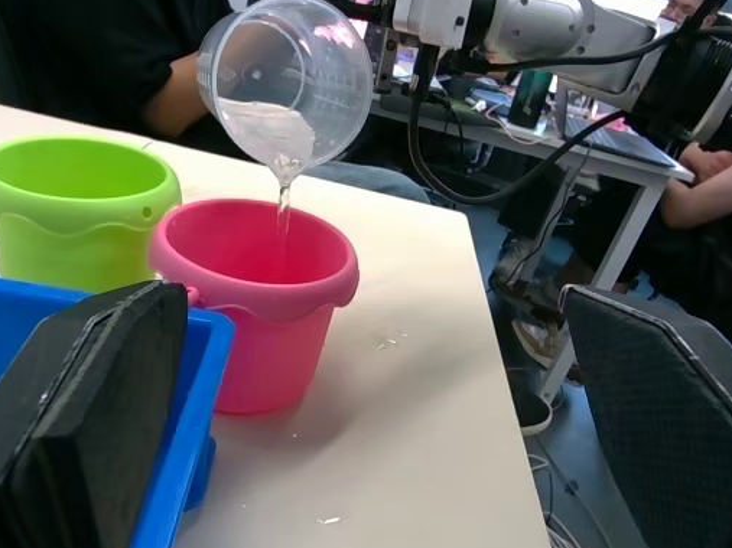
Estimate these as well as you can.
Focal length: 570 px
Compared with pixel <601, 279>, is pixel <366, 532> farther from the camera? Yes or no?
=> no
Verify: pixel <85, 58> has smaller depth from the camera than pixel <106, 160>. Yes or no?
=> no
Pixel <85, 58> from pixel <403, 310>, distance? Answer in a sentence.
=> The distance from pixel <85, 58> to pixel <403, 310> is 27.9 inches.
Measure how far pixel <601, 279> and pixel <332, 31> are from each other. Answer in a sentence.
=> The Euclidean distance from pixel <601, 279> to pixel <332, 31> measures 42.5 inches.
